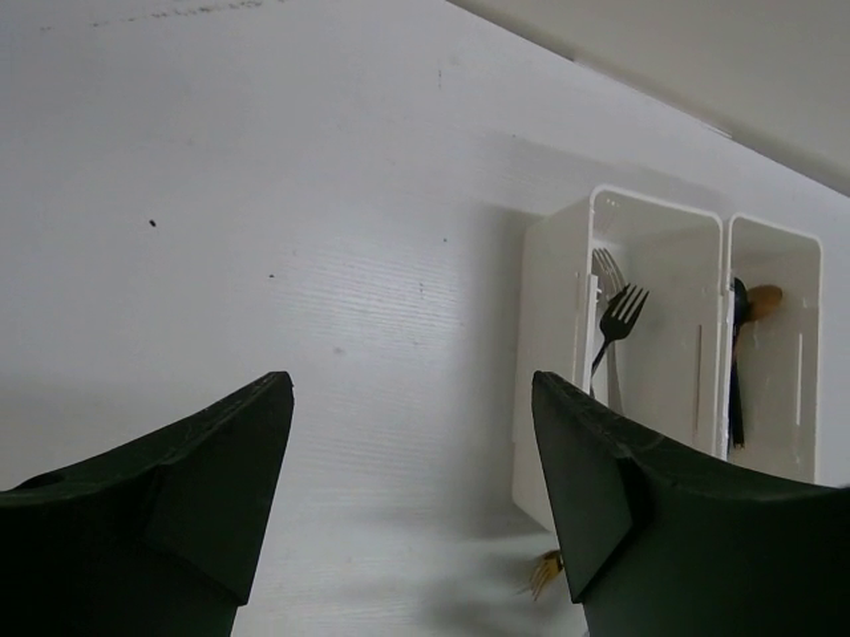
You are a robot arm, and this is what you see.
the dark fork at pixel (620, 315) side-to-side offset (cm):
right: 17.4
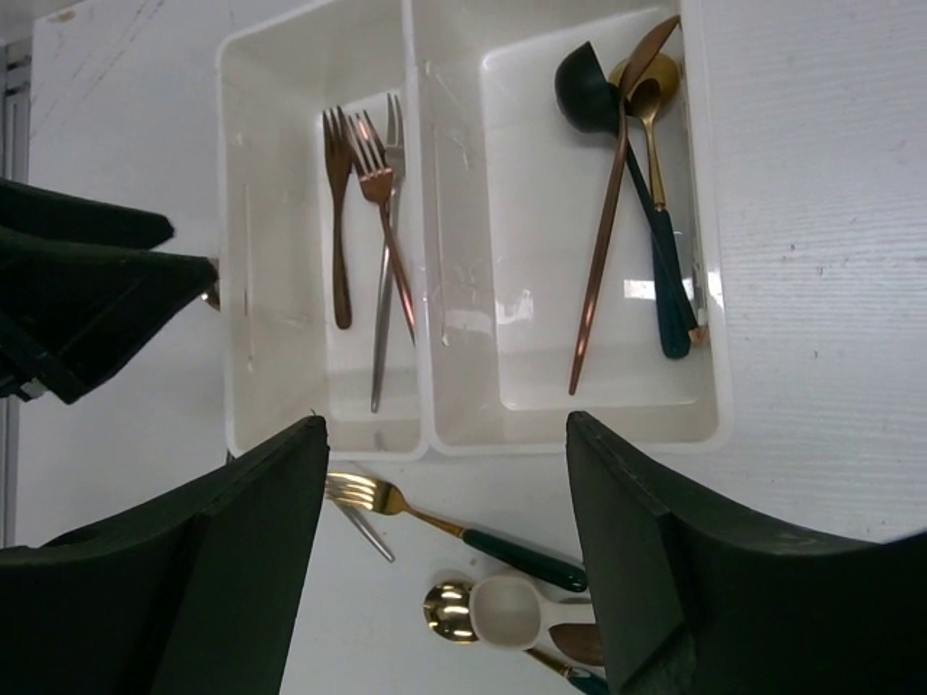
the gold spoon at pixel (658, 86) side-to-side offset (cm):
right: 11.4
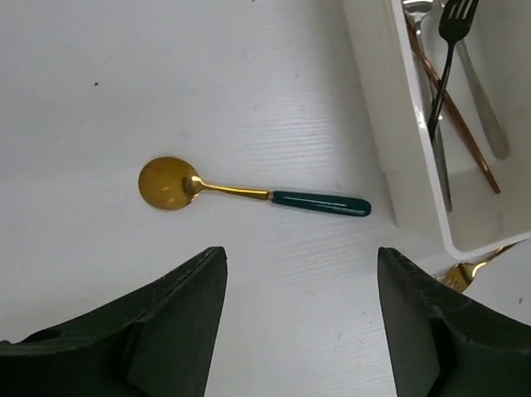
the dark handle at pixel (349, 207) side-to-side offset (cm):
right: 3.5
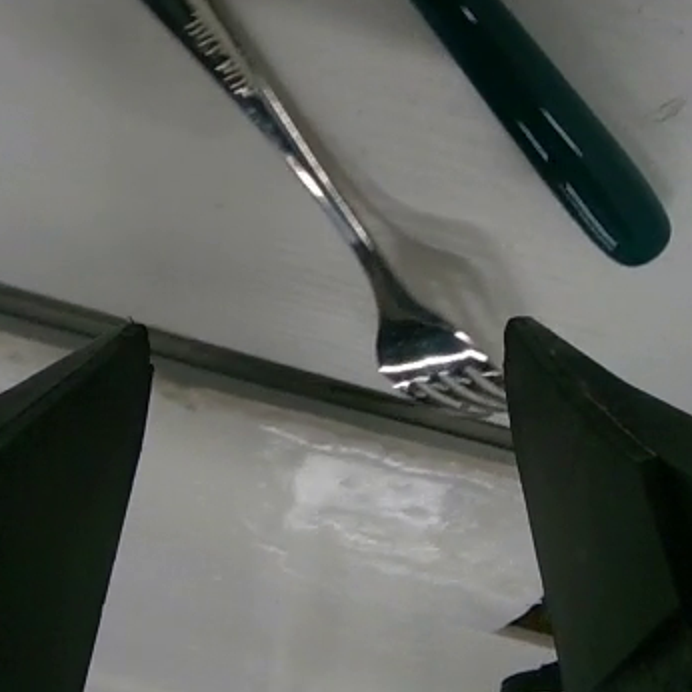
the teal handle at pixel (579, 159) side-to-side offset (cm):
right: 4.7
